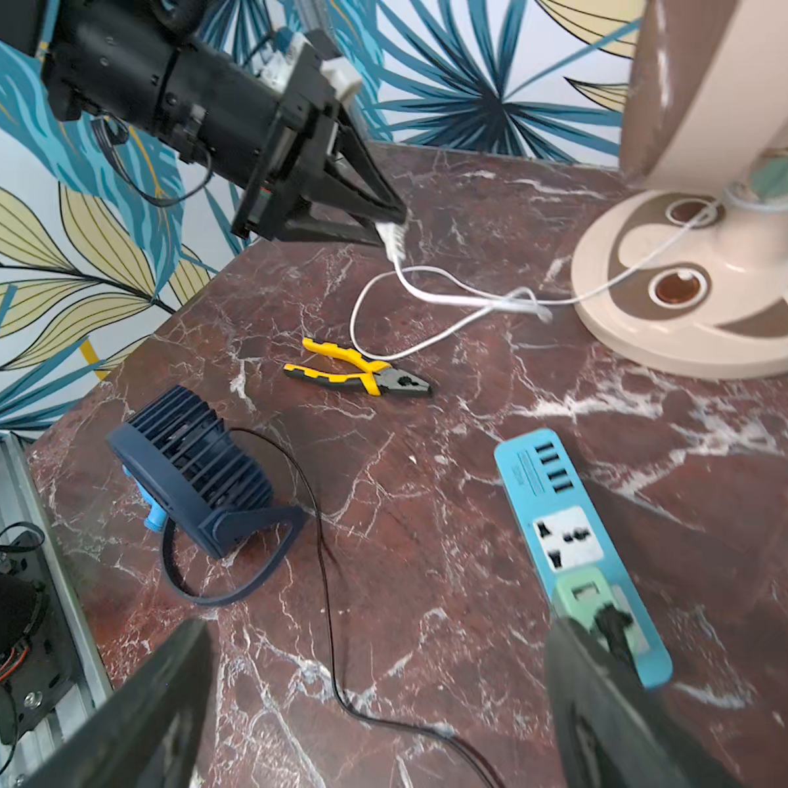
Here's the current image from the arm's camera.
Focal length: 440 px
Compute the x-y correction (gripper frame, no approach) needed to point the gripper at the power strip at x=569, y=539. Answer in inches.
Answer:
It's 4.9 in to the right and 4.9 in down.
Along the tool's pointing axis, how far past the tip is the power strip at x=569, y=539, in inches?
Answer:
Around 6.2 in to go.
